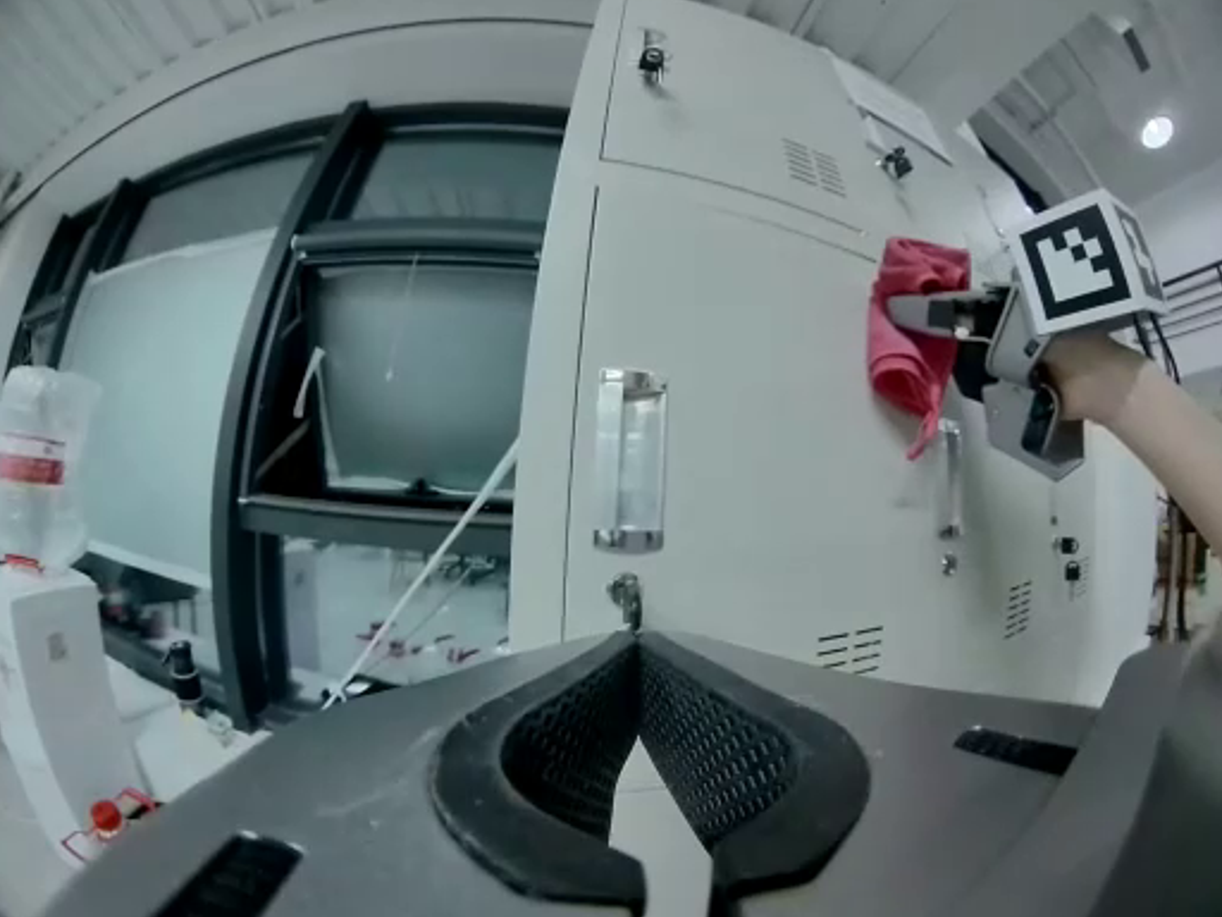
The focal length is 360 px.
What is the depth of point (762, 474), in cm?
22.4
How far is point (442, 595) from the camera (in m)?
1.32
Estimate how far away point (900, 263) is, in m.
0.21
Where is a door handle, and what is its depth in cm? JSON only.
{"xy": [626, 459], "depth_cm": 20.9}
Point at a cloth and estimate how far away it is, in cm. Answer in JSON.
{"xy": [908, 337], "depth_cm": 23.1}
